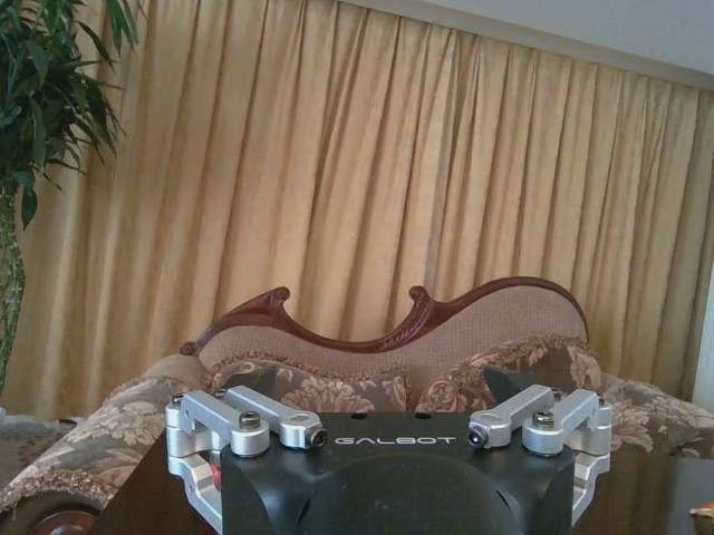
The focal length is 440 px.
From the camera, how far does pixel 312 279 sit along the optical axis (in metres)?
2.290

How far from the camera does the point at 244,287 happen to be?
224.4 cm

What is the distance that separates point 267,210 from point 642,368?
7.822 feet

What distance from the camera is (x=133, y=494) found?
0.386 m

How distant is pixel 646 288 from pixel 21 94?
123.36 inches

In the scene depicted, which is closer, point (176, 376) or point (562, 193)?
point (176, 376)

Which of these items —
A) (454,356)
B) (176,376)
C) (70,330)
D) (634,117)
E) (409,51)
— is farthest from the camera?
(634,117)

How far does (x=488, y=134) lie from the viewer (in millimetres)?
2406

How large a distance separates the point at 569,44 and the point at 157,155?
2.207m

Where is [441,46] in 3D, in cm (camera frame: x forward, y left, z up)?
(232.4, -43.9, 121.0)

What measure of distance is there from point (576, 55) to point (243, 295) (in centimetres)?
225.5

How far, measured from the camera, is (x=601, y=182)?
100.22 inches

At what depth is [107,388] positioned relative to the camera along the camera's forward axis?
2.060 metres

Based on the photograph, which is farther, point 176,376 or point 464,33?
point 464,33

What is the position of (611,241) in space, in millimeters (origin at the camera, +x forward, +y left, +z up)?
(2571, -1489, 191)

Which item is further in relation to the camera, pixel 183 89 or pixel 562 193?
pixel 562 193

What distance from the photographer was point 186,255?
7.140 ft

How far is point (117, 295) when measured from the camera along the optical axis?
2106 millimetres

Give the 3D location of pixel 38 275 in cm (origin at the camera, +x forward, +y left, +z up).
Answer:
(205.2, 150.4, -1.0)

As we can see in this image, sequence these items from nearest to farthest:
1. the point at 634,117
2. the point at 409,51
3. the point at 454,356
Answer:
the point at 454,356 < the point at 409,51 < the point at 634,117

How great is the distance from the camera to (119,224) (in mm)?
2104

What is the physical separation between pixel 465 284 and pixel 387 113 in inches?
39.82

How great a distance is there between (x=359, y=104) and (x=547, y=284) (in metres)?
1.294
